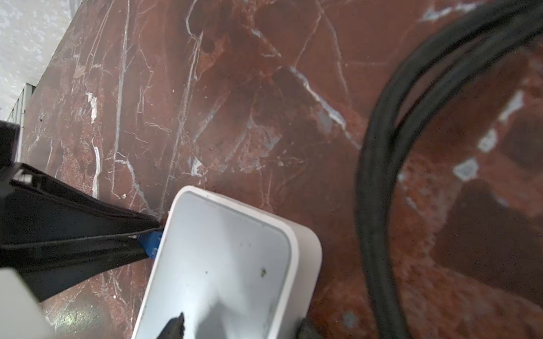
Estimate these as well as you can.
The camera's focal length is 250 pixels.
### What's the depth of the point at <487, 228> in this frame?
0.082 metres.

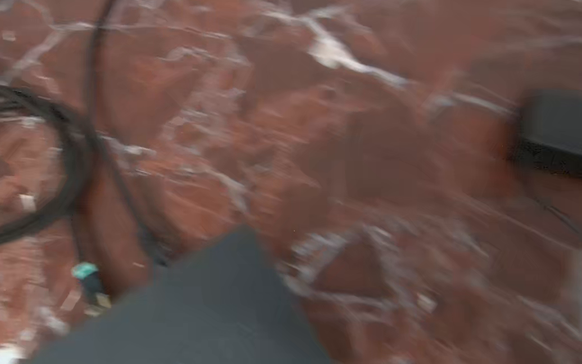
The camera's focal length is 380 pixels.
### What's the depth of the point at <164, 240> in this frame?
0.237 metres.

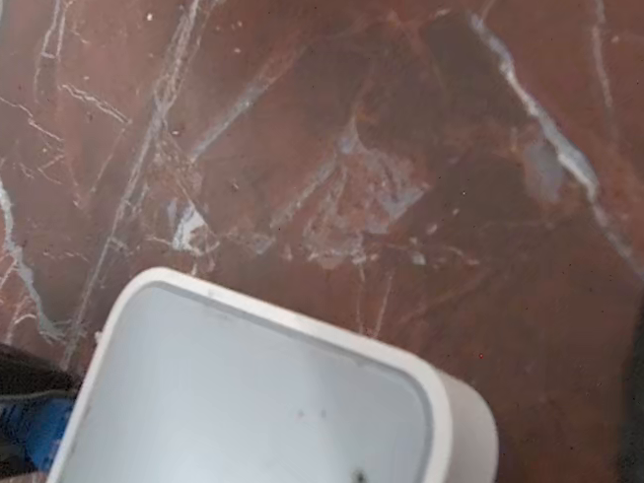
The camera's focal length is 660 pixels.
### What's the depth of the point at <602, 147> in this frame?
0.111 metres.

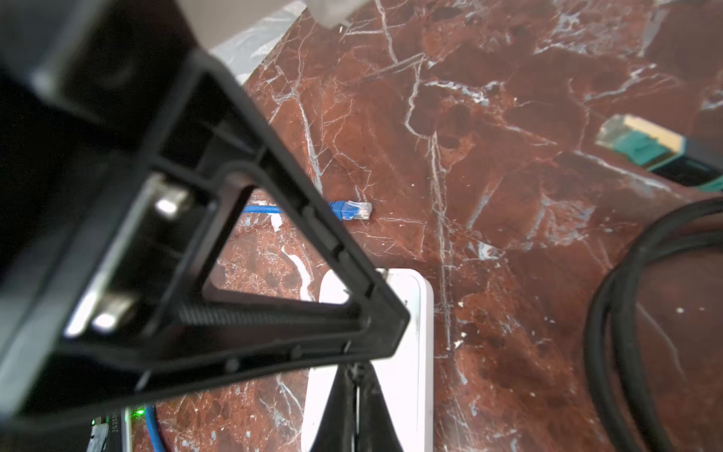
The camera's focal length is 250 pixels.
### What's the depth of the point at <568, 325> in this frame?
0.125 metres.

